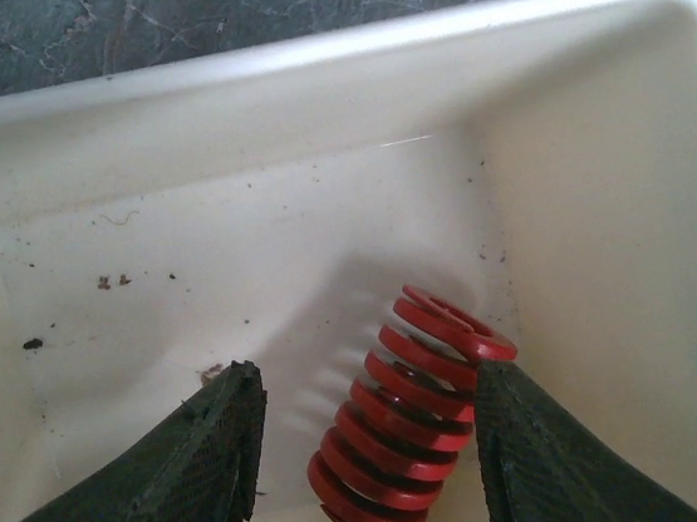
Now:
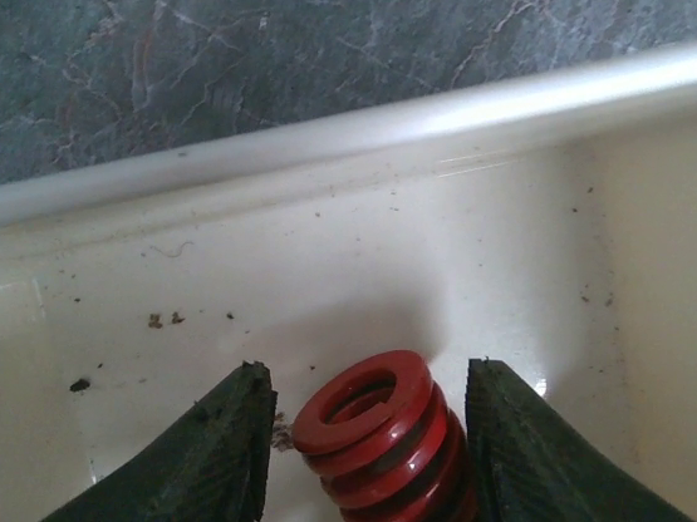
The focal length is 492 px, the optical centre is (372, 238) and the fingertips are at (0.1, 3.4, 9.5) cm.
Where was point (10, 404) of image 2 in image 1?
out of view
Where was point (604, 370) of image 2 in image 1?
[501, 319]
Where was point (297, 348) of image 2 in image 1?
[232, 304]
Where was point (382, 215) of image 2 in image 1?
[305, 185]
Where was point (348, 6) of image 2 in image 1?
[293, 17]
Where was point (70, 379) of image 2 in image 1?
[24, 338]
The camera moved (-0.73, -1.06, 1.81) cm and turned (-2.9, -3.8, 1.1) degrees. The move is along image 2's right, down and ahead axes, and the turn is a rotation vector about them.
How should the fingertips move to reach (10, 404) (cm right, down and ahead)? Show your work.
In image 1: out of view, so can't triangulate
Depth ~ 10.5 cm
Right of the camera ~ -7.9 cm
Down from the camera ~ 3.6 cm
From the fingertips = (right, down, depth) - fingertips = (-7.9, 3.6, 10.5) - (0.1, 3.4, 9.5) = (-8.0, 0.2, 1.0) cm
Would the fingertips close on that exact spot? no
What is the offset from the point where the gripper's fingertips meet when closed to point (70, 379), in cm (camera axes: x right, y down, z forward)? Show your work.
In image 1: (24, 338)
Lens distortion: small
With the camera's turn undone = (24, 338) rotated by (2.9, 3.8, -1.1) degrees = (75, 315)
Disparity in y = 315 - 379 = -64 px
Pixels from centre = 315 - 238 = 77 px
Depth = (focal length * move down - pixels from centre * move ahead) / disparity = (492 * (-1.06) - 77 * 1.81) / (-64) = (-521.52 - 139.37) / (-64) = -660.89 / (-64) = 10.3 cm
Right of the camera = (x - centre x) * depth / focal length = (70 - 372) * 10.3 / 492 = -6.3 cm
Down from the camera = (y - centre y) * depth / focal length = (379 - 238) * 10.3 / 492 = 3.0 cm
From the fingertips = (right, down, depth) - fingertips = (-6.3, 3.0, 10.3) - (0.1, 3.4, 9.5) = (-6.4, -0.4, 0.8) cm
Would the fingertips close on that exact spot? no
